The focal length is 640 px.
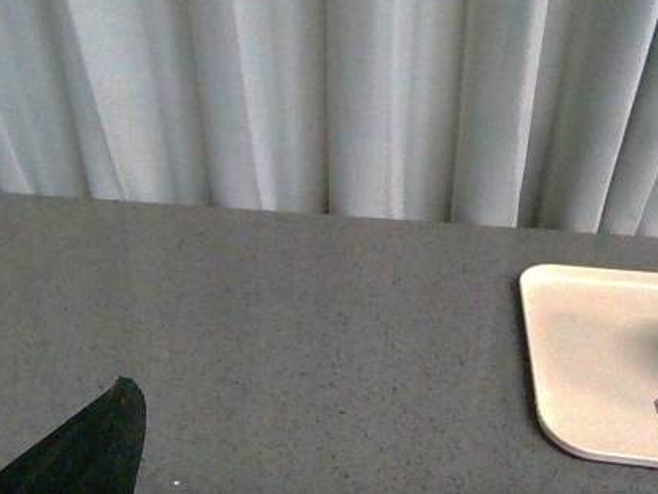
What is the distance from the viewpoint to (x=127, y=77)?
2.129 feet

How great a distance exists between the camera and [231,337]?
0.504 m

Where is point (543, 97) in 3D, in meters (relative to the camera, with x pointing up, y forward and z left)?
(0.144, 0.615, -0.206)

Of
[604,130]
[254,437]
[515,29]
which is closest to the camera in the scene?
[254,437]

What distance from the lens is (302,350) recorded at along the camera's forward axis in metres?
0.488

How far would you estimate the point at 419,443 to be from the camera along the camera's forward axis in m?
0.401

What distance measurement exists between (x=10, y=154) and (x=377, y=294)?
1.454ft

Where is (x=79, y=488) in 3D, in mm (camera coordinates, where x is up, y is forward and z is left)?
(-30, 79, 31)

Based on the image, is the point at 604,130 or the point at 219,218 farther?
the point at 219,218

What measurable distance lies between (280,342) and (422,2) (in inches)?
13.07

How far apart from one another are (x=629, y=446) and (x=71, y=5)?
0.576 metres

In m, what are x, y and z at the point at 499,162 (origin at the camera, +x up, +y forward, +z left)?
(0.083, 0.630, -0.168)

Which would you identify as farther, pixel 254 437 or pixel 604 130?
pixel 604 130

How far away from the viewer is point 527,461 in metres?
0.389

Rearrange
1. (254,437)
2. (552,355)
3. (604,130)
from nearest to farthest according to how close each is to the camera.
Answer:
(254,437) < (552,355) < (604,130)

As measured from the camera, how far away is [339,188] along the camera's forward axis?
685mm

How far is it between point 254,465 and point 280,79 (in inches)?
15.66

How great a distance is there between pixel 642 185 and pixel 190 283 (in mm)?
445

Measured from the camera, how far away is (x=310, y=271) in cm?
59.4

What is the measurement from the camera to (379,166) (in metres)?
0.656

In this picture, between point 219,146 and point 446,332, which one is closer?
point 446,332

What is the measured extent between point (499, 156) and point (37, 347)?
445 mm

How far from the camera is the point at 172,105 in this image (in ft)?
2.230
